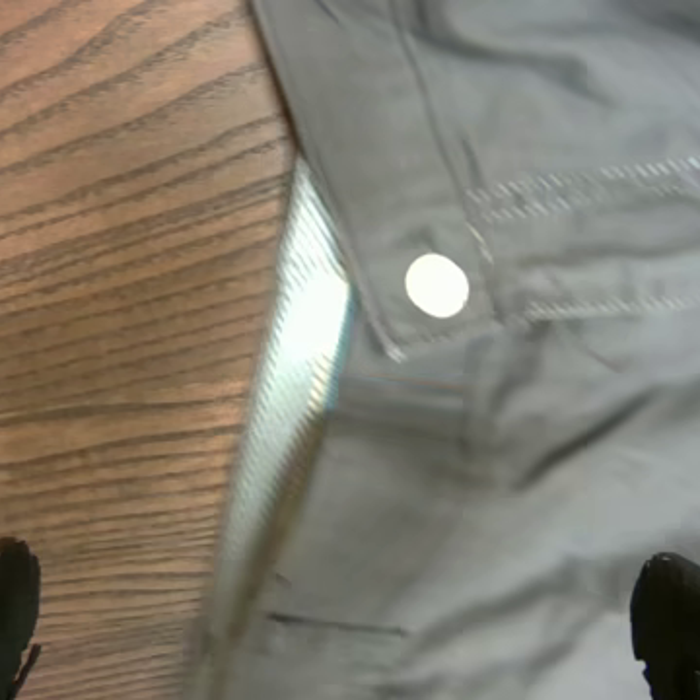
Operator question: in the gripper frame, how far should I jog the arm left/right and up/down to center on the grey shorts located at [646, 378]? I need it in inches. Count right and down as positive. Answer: (3.8, 0.8)
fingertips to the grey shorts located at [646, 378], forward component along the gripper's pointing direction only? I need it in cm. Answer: 10.2
